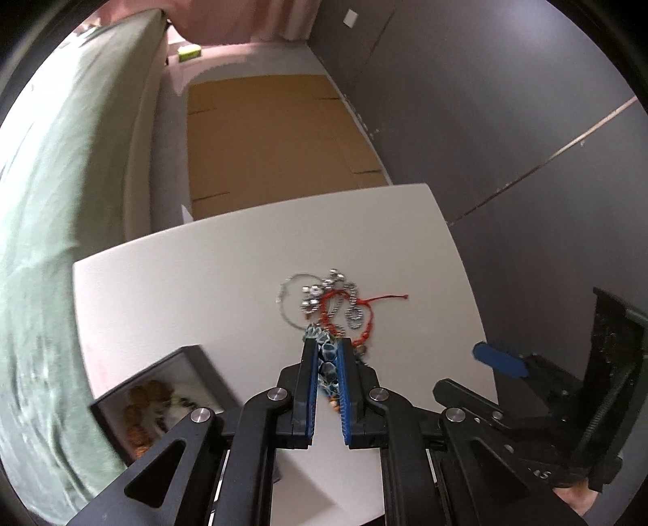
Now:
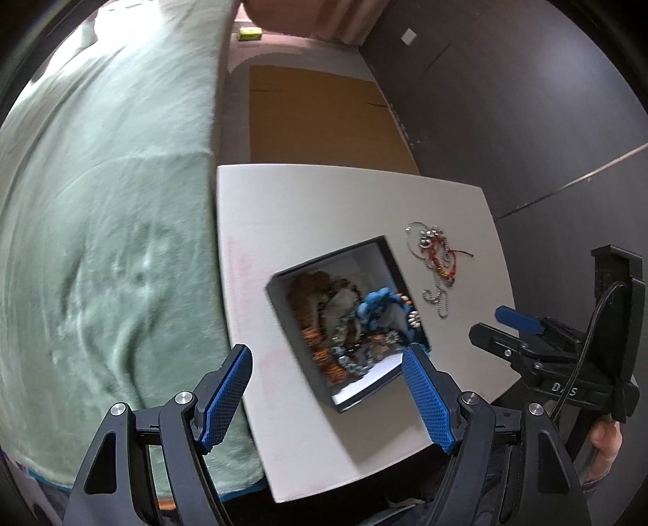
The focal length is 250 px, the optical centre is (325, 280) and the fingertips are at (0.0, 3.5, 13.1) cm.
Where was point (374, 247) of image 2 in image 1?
[184, 356]
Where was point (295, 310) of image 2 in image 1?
[133, 425]
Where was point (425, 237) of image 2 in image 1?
[309, 296]
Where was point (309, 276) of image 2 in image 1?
[140, 388]
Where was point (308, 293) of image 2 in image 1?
[143, 406]
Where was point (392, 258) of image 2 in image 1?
[208, 365]
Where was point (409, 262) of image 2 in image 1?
[284, 339]
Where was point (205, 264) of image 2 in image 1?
[80, 371]
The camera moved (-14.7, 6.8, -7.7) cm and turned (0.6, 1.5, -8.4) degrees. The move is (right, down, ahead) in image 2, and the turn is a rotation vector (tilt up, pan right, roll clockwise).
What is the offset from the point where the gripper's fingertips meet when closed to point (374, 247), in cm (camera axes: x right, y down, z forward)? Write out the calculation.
Same point in image 1: (184, 356)
Lens distortion: too large to triangulate
Depth by eye ~ 21.3 cm
Right of the camera = (x - centre x) * depth / focal length = (374 - 325) * 21.3 / 250 = 4.2 cm
Down from the camera = (y - centre y) * depth / focal length = (247 - 280) * 21.3 / 250 = -2.8 cm
Offset = (right, down, depth) - fingertips = (4.2, -2.8, 21.3) - (0.0, 3.5, 13.1) = (4.2, -6.3, 8.2) cm
Between the fingers? no
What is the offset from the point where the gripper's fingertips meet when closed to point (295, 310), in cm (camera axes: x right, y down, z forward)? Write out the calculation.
Same point in image 1: (133, 425)
Lens distortion: too large to triangulate
Depth by eye ~ 19.7 cm
Right of the camera = (x - centre x) * depth / focal length = (295 - 325) * 19.7 / 250 = -2.4 cm
Down from the camera = (y - centre y) * depth / focal length = (310 - 280) * 19.7 / 250 = 2.4 cm
Offset = (right, down, depth) - fingertips = (-2.4, 2.4, 19.7) - (0.0, 3.5, 13.1) = (-2.4, -1.1, 6.6) cm
Between the fingers? no
